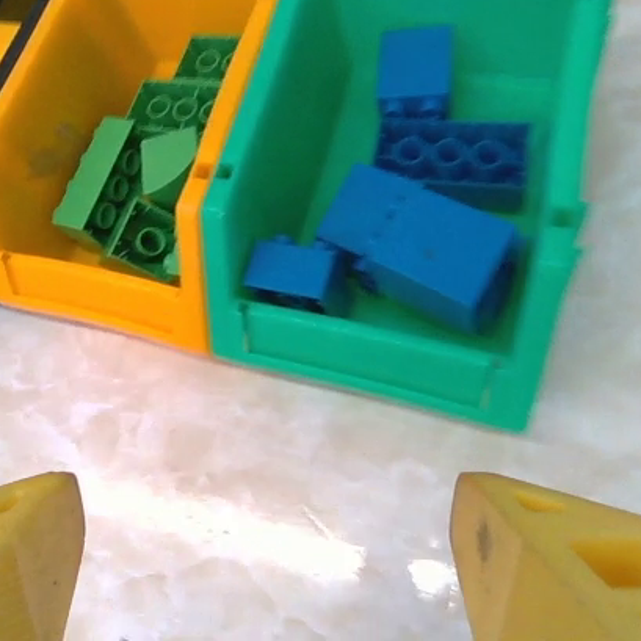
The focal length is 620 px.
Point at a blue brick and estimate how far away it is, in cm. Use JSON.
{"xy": [414, 54], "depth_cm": 27.4}
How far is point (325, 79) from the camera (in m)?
0.283
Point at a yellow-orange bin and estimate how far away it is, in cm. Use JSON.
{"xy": [129, 5], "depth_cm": 32.6}
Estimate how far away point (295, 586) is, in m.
0.236
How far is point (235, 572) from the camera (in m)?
0.244
